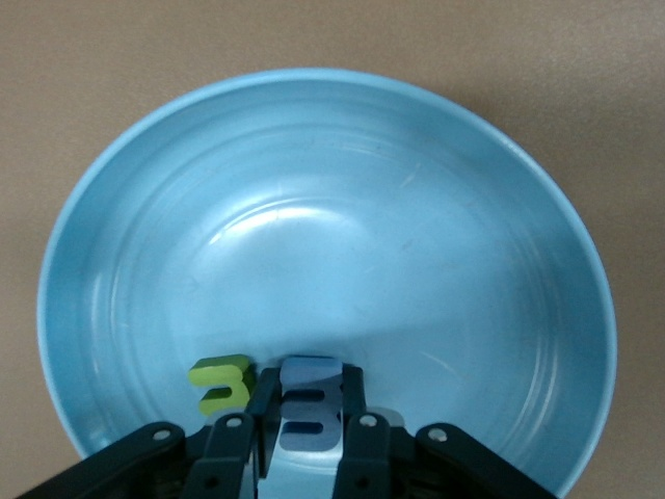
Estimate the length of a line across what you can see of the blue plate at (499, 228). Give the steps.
Actual size: about 18.5 cm
Edge pixels: (47, 249), (610, 296)
Size in the image = sqrt((610 - 47)^2 + (296 - 249)^2) = 565 px
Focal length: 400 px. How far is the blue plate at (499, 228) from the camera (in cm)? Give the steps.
Distance from the camera = focal length * actual size / size in the image = 400 * 18.5 / 565 = 13.1 cm
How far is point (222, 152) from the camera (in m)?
0.141
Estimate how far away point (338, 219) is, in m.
0.149
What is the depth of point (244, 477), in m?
0.089
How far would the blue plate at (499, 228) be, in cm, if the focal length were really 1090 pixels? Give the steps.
Distance from the camera = focal length * actual size / size in the image = 1090 * 18.5 / 565 = 35.7 cm
